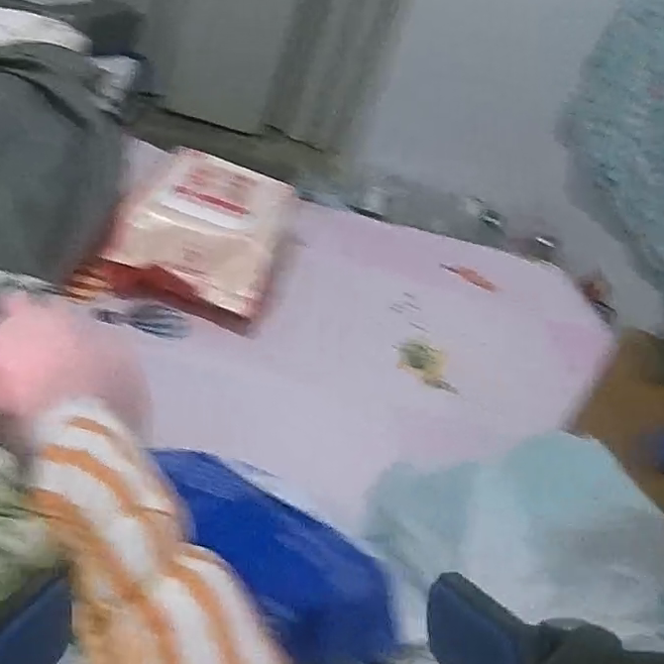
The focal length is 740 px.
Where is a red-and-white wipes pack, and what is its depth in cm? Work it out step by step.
Location: (202, 231)
Opposite edges: (120, 207), (278, 265)
Size in pixels = √((278 − 120)² + (265 − 207)²) = 168 px
Real size ≈ 11.7 cm
Depth = focal length × real size ÷ size in pixels = 740 × 11.7 ÷ 168 = 51.5 cm
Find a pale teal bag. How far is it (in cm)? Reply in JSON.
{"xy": [529, 529], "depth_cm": 29.1}
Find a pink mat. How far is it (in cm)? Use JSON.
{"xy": [342, 352], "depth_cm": 52.5}
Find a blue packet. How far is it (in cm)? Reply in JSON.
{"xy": [293, 559], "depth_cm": 24.5}
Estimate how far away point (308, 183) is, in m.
2.102
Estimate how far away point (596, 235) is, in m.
1.802
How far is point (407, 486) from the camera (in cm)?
36.1
